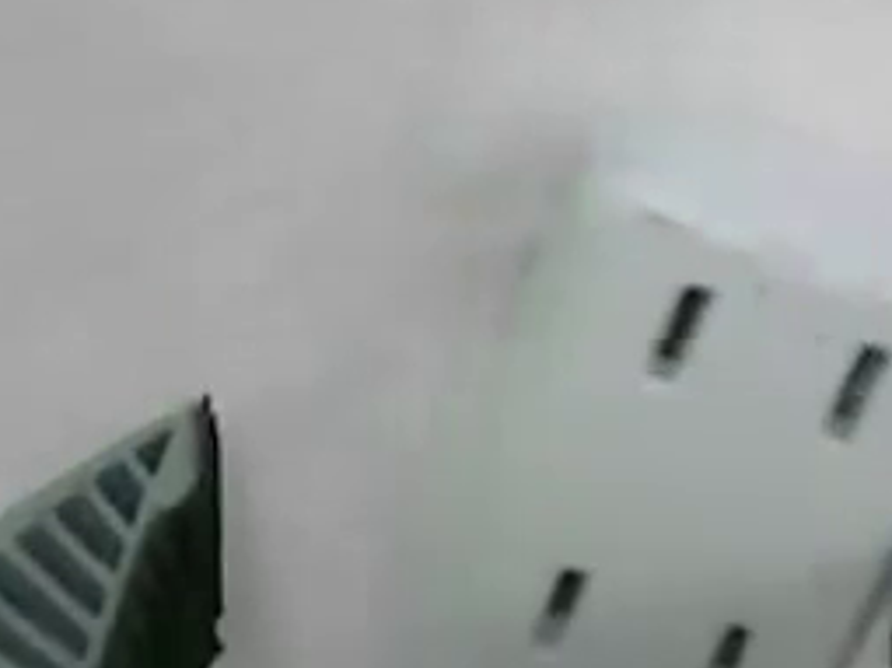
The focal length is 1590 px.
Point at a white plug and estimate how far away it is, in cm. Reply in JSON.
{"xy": [725, 414], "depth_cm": 11.1}
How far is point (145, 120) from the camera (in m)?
0.11
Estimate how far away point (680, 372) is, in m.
0.11
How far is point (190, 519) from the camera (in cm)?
11.7
